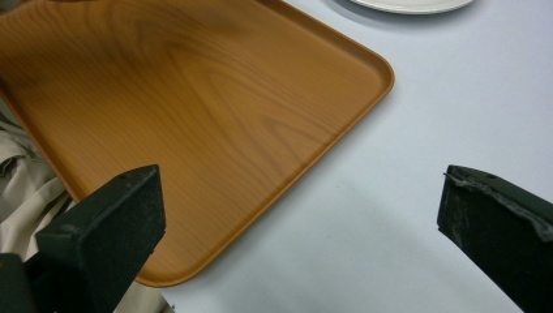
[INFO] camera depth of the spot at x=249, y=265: 7.2 inches
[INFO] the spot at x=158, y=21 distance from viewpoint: 12.2 inches
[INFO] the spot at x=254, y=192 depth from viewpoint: 8.1 inches
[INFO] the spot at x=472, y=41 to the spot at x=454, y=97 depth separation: 1.6 inches
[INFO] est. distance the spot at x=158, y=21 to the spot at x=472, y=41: 13.3 inches
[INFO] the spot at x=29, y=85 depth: 10.4 inches
